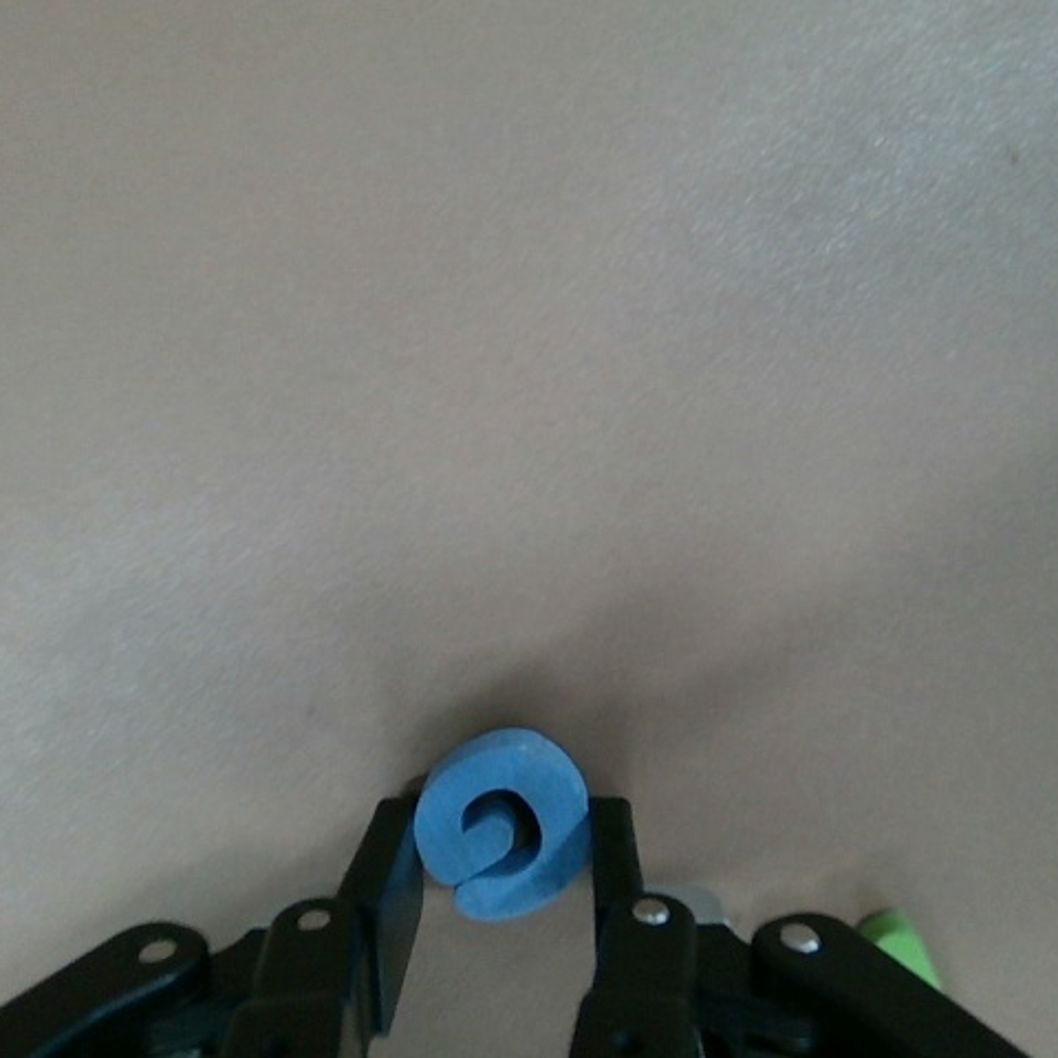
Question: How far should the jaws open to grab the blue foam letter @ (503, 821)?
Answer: 3.2 centimeters

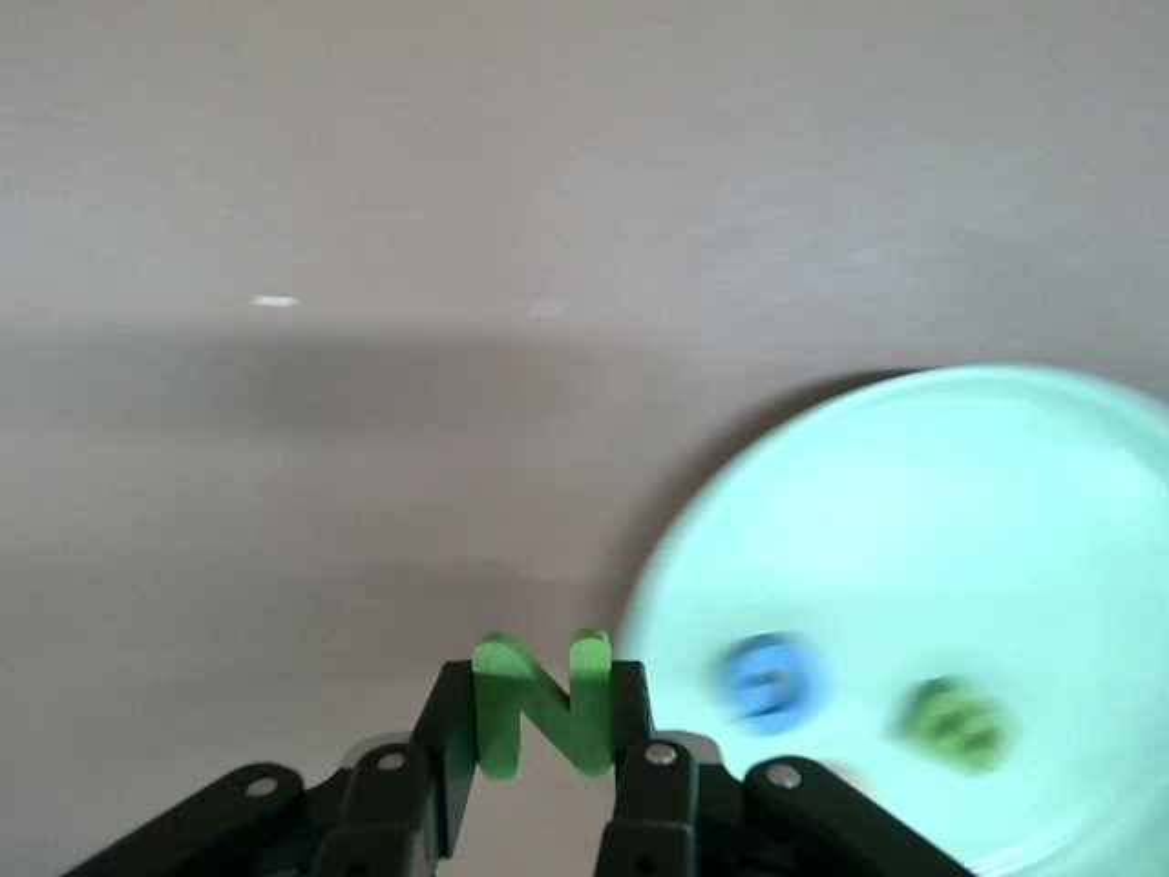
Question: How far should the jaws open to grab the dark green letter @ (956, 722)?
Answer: 2.4 centimeters

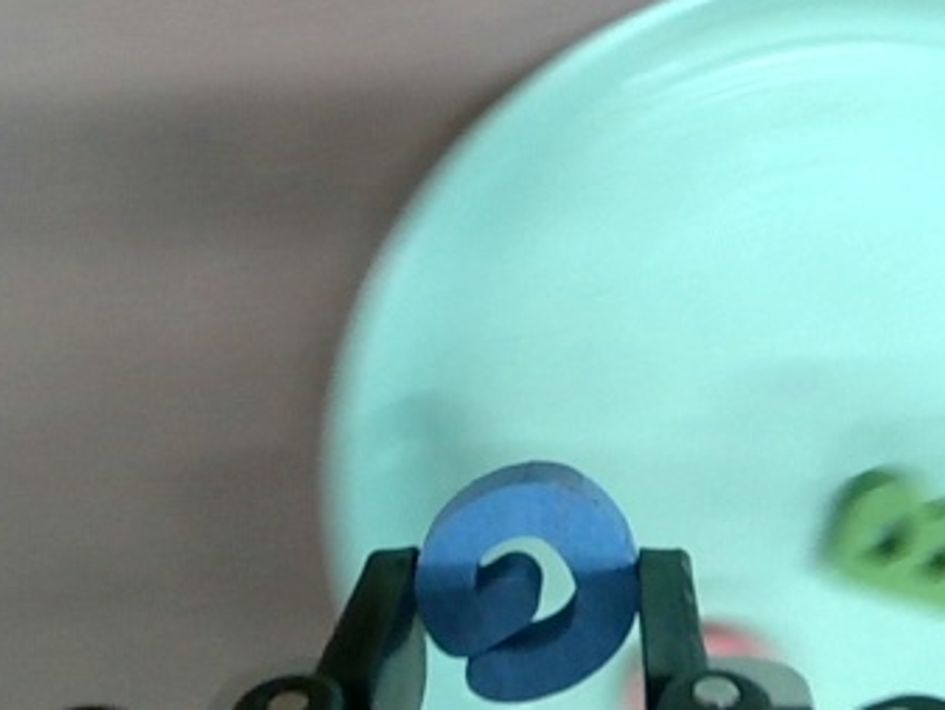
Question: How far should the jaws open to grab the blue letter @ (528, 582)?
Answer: 3.1 centimeters

